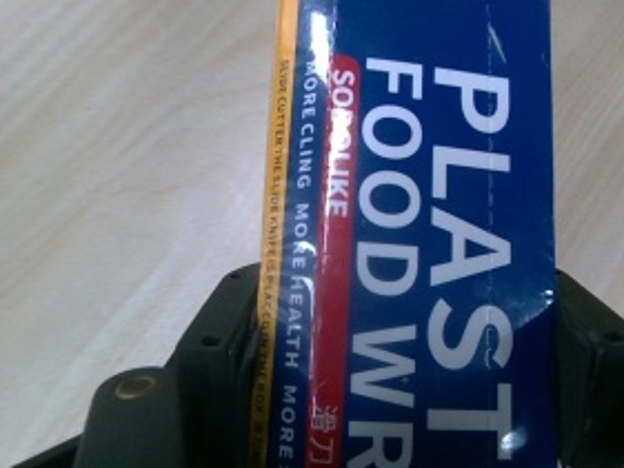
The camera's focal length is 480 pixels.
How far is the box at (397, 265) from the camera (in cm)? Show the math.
Real size ≈ 4.9 cm
Edge pixels: (263, 265), (551, 265)
Apparent size = 551 - 263 = 288 px
Depth = focal length * real size / apparent size = 480 * 4.9 / 288 = 8.2 cm
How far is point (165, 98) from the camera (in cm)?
15.4
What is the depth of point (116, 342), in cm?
14.1
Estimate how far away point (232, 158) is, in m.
0.15
